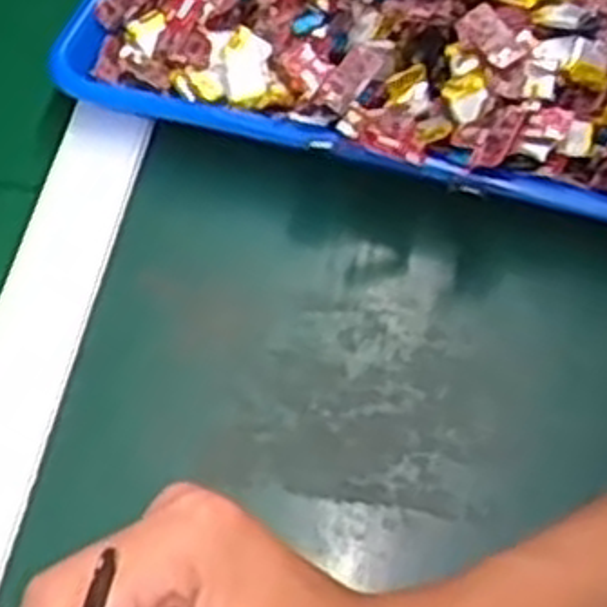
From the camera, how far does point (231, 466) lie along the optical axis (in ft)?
1.53

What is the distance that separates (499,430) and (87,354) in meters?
0.17

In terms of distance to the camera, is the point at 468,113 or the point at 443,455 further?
the point at 468,113

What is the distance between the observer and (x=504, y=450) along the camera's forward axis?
48.0cm

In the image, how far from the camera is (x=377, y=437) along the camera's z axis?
1.578 feet

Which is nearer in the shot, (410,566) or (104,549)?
(104,549)

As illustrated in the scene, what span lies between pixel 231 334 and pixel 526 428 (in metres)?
0.12

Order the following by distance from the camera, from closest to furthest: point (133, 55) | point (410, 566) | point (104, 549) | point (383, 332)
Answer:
point (104, 549), point (410, 566), point (383, 332), point (133, 55)

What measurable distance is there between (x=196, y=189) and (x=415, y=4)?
0.422ft

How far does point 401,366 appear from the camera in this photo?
0.50 meters

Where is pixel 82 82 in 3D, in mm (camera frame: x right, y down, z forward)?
(-104, -105, 555)

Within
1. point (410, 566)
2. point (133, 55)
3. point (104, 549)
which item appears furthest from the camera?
point (133, 55)

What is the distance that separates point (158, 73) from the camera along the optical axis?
568mm

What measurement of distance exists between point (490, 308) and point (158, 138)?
17.0 cm

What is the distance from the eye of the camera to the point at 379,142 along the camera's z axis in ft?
1.71

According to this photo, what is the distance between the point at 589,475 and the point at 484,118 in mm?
157

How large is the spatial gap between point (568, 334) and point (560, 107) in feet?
0.32

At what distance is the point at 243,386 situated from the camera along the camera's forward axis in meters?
0.49

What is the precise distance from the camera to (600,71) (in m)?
0.52

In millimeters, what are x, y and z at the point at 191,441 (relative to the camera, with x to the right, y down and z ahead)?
(-45, 54, 474)

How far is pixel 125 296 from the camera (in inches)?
20.29

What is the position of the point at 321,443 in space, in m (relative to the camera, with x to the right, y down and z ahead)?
(0.006, 0.055, 0.478)
